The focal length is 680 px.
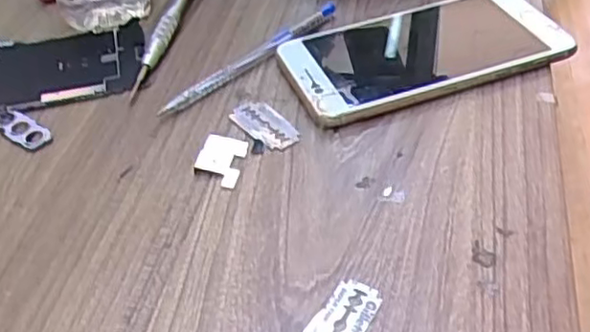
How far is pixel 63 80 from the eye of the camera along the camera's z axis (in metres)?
0.391

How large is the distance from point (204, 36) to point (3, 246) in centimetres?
18.7

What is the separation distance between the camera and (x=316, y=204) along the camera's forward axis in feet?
1.015

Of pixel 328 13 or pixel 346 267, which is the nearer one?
pixel 346 267

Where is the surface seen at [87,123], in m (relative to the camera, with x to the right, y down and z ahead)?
(-0.113, -0.023, 0.365)

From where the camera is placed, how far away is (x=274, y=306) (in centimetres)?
26.9

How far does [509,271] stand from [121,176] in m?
0.185

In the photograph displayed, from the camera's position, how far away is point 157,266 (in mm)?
288

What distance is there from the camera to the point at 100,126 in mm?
362

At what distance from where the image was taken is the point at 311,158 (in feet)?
1.090

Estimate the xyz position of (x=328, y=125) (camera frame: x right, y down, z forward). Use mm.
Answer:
(17, -20, 344)

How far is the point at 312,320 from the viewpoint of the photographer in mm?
262

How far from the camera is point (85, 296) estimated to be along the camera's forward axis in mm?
278

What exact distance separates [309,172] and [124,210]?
0.089 metres

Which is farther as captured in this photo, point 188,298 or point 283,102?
point 283,102

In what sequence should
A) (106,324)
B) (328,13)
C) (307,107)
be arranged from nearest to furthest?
1. (106,324)
2. (307,107)
3. (328,13)

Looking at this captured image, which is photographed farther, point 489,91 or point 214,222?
point 489,91

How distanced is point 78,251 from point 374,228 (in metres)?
0.131

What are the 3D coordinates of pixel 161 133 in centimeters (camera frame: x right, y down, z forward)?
(-7.1, -1.7, 35.5)

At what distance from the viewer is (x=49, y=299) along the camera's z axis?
27.7 centimetres

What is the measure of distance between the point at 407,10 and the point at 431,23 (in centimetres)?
2.6

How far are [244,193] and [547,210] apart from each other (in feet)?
0.443

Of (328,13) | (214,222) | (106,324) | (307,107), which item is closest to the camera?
(106,324)
